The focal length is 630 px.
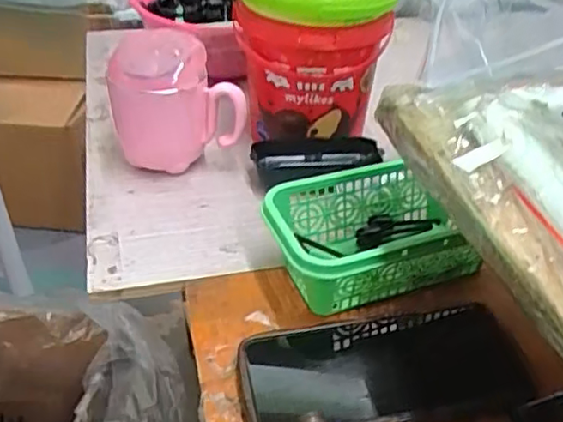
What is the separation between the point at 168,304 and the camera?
1.408m

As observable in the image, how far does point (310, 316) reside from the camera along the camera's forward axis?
404mm

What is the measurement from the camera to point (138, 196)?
1.704 feet

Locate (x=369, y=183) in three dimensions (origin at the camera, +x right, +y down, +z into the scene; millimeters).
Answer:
(64, -20, 457)

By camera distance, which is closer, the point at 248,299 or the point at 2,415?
the point at 248,299

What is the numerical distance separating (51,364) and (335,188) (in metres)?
0.542

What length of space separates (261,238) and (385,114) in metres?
0.149

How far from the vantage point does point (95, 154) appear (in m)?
0.561

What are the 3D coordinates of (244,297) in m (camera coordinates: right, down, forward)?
(-0.025, 0.059, 0.427)

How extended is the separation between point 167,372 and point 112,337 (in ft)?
0.245

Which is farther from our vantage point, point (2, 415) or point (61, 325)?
point (2, 415)

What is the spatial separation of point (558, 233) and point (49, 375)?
0.744 meters

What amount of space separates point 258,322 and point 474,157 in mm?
179

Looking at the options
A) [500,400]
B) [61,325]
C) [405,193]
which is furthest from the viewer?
[61,325]

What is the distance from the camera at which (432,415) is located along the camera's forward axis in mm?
338

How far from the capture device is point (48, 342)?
792 millimetres

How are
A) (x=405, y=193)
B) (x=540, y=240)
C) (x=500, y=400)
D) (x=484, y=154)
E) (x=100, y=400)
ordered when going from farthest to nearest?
1. (x=100, y=400)
2. (x=405, y=193)
3. (x=500, y=400)
4. (x=484, y=154)
5. (x=540, y=240)

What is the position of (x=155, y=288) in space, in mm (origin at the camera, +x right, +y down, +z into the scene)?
(-88, 54, 443)

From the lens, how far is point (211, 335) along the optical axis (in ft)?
1.307

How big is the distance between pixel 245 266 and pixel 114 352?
0.323 metres

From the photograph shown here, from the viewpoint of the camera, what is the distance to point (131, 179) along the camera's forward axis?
54.0 centimetres

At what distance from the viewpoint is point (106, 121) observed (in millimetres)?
640

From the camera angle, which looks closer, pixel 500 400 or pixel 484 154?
pixel 484 154
